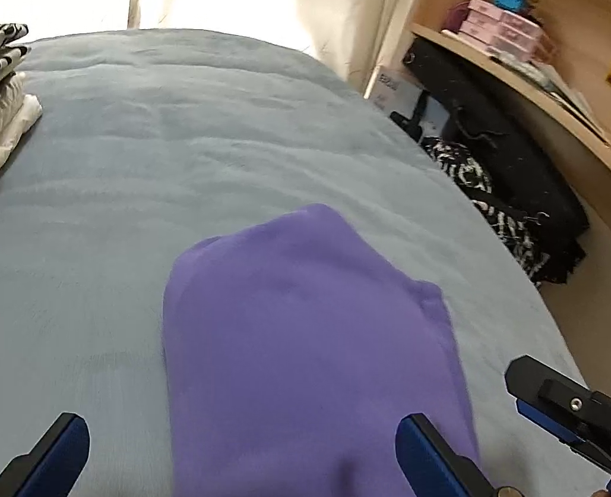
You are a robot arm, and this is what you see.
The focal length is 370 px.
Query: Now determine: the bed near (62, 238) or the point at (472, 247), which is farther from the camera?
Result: The point at (472, 247)
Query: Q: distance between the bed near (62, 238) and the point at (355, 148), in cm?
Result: ~46.4 centimetres
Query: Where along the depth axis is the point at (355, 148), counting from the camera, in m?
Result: ~0.591 metres
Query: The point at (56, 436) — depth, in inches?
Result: ~2.8 inches
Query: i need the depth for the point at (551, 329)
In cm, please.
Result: ~43.8 centimetres
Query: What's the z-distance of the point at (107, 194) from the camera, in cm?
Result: ~32.0 centimetres
